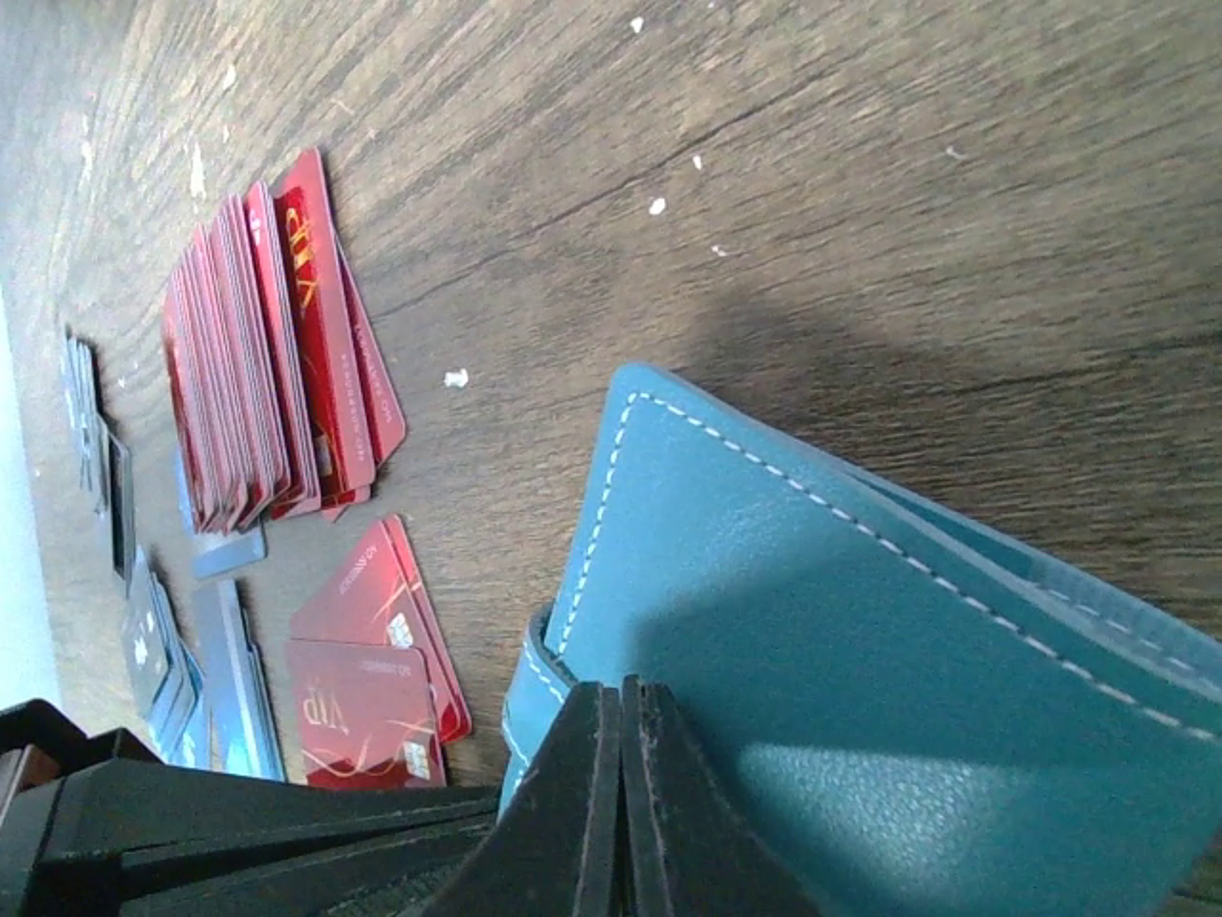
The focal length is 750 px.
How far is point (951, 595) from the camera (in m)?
0.068
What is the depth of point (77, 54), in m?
0.356
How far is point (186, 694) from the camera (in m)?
0.323
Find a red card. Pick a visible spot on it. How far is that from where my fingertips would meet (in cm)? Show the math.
Where the fingertips would meet: at (619, 727), depth ≈ 9.5 cm
Red card: at (302, 209), depth ≈ 19.3 cm
Forward = object depth − fingertip depth = 19.3 − 9.5 = 9.8 cm
Right of the fingertips ≈ -8.1 cm
Down from the fingertips ≈ -9.9 cm
Straight-line distance = √(forward² + right² + down²) = √(9.8² + (-8.1)² + (-9.9)²) = 16.1 cm
